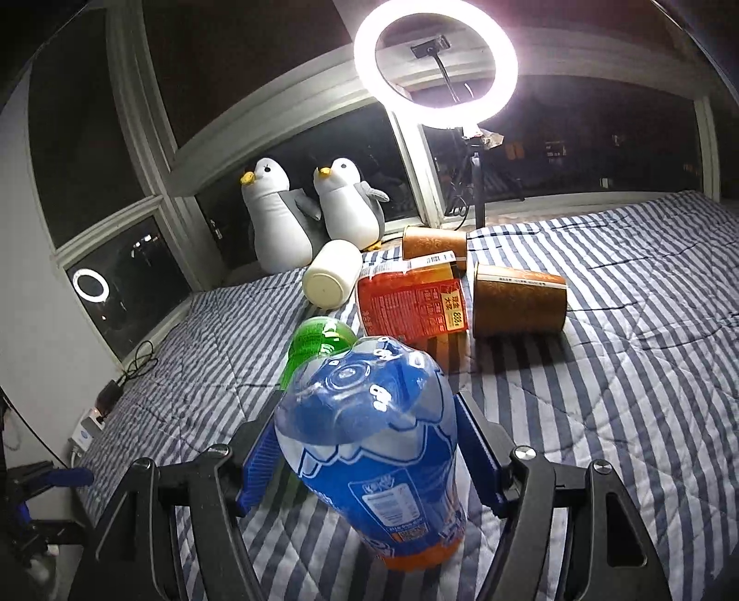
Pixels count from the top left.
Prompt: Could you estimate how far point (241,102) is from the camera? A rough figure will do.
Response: 49 cm

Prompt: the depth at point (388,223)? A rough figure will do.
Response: 67 cm

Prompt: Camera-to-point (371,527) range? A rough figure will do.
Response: 9 cm

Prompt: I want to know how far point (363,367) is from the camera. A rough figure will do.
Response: 10 cm

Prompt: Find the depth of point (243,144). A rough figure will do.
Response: 56 cm

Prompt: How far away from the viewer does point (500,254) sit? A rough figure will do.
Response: 39 cm

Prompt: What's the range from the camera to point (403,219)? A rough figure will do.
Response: 66 cm

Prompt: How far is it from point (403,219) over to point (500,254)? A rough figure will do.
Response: 33 cm

